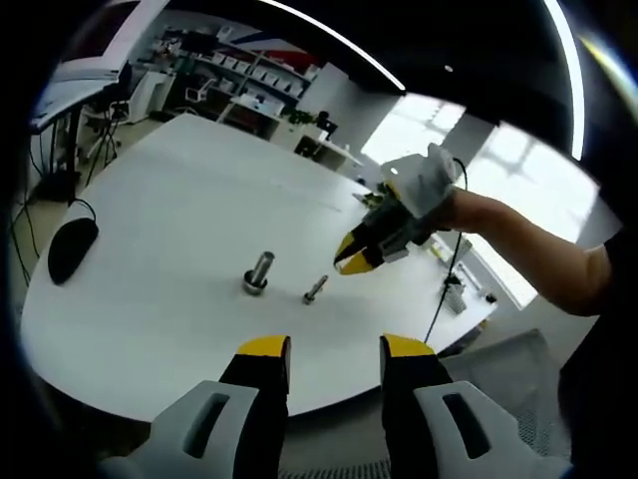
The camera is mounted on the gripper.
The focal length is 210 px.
How far back from the lens is pixel <279, 239>?
[A] 19.6 centimetres
[B] 204.3 centimetres
[C] 42.9 centimetres
[D] 93.6 centimetres
Answer:
C
What is the distance between the camera and pixel <276, 315>?
[A] 27.9 centimetres
[B] 19.5 centimetres
Answer:
A
Which is closer to where the photo was taken from, pixel <291, 137> or pixel <396, 168>?
[A] pixel <396, 168>
[B] pixel <291, 137>
Answer:
A
